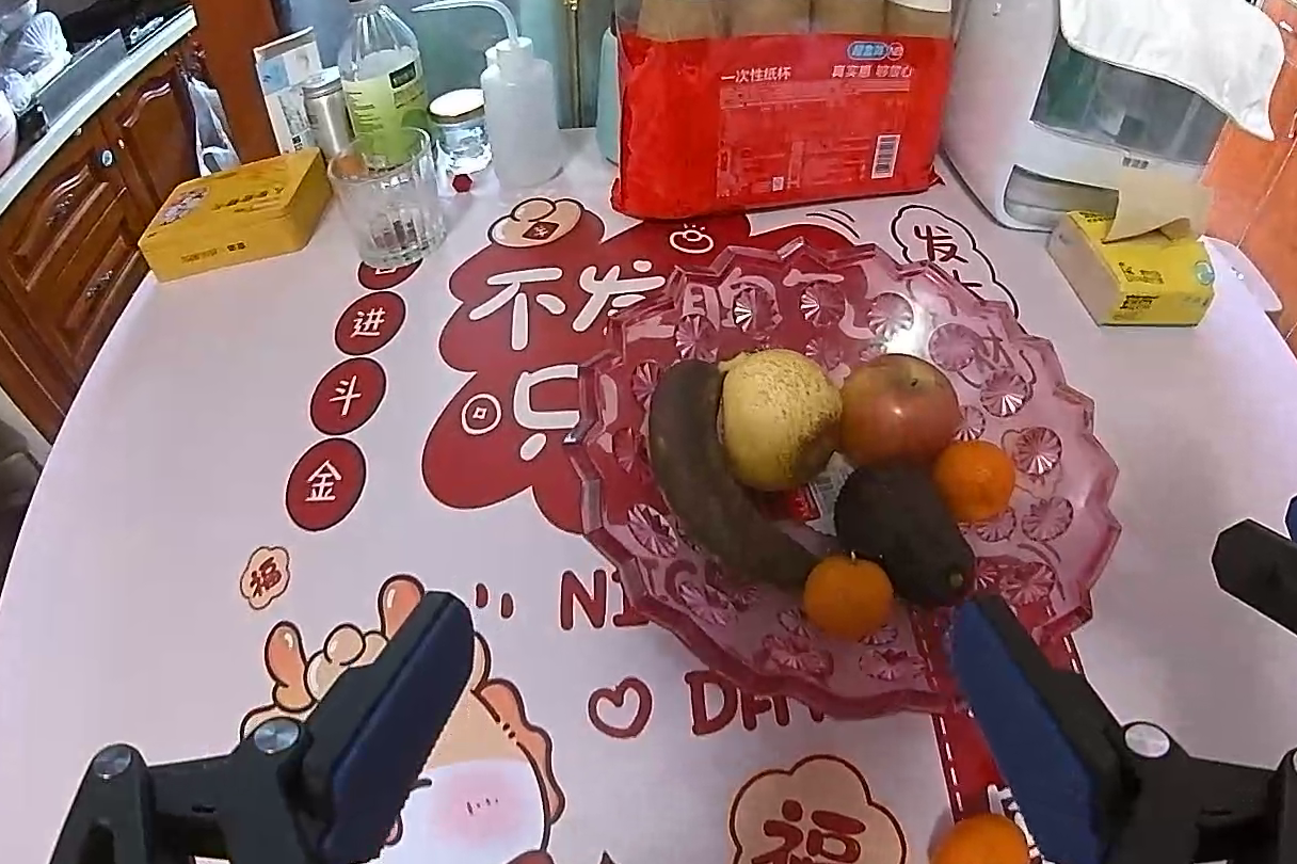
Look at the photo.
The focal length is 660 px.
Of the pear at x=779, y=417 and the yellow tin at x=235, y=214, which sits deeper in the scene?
the yellow tin
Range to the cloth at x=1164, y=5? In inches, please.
approx. 13.2 in
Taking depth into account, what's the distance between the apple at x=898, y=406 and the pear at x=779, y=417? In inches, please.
approx. 2.6 in
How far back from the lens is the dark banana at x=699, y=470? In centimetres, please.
approx. 29.8 cm
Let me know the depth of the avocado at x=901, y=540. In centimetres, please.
approx. 28.6 cm
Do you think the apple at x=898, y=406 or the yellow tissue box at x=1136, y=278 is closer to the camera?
the apple
